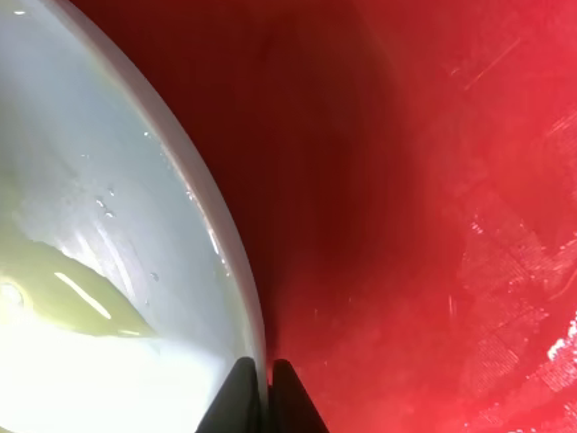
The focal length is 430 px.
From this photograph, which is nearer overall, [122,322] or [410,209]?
[410,209]

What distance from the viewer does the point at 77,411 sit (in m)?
0.132

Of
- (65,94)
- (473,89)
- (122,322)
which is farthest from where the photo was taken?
(122,322)

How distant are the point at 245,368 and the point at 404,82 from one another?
6.0 cm

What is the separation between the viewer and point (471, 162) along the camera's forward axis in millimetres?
73

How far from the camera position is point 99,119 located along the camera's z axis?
9.0 centimetres

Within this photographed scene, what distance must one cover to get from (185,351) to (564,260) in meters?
0.086

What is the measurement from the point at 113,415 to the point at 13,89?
9.7 cm

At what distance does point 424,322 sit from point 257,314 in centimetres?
3.7

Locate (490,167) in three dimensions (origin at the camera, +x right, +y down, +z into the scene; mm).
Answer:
(33, -8, 73)

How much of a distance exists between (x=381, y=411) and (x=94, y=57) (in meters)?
0.100

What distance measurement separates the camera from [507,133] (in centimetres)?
7.0

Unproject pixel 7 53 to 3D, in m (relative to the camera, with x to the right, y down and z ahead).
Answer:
(-0.061, -0.036, 0.090)

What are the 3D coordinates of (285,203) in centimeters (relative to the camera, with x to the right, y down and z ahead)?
(-0.1, -0.3, 8.6)

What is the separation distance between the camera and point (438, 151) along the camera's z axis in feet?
0.243

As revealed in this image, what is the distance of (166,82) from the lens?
0.084 metres

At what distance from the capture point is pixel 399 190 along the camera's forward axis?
7.9cm

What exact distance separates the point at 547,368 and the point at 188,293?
7.6 centimetres

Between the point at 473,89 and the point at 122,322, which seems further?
the point at 122,322

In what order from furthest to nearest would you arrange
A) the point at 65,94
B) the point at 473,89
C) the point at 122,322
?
1. the point at 122,322
2. the point at 65,94
3. the point at 473,89

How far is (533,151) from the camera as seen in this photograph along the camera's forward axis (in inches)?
2.76

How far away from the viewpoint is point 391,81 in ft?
0.236

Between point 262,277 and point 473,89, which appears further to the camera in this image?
point 262,277
